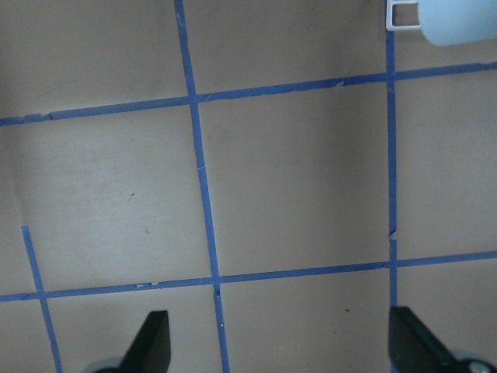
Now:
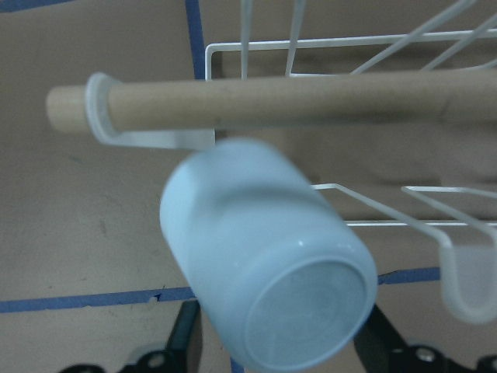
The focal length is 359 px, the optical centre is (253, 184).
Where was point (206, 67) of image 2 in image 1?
out of view
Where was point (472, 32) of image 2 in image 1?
out of view
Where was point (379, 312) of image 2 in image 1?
on the gripper
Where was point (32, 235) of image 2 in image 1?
[255, 42]
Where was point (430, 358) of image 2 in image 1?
on the gripper
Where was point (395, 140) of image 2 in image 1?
out of view
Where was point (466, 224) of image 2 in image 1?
out of view
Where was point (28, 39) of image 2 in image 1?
out of view
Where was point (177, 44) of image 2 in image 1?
out of view
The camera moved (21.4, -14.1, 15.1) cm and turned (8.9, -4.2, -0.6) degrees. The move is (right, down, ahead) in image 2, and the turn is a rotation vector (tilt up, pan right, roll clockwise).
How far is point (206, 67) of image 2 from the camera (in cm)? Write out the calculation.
In image 1: out of view, so can't triangulate
Depth ≈ 26.3 cm
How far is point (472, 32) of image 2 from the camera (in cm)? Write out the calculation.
In image 1: out of view, so can't triangulate
Depth ≈ 24.6 cm
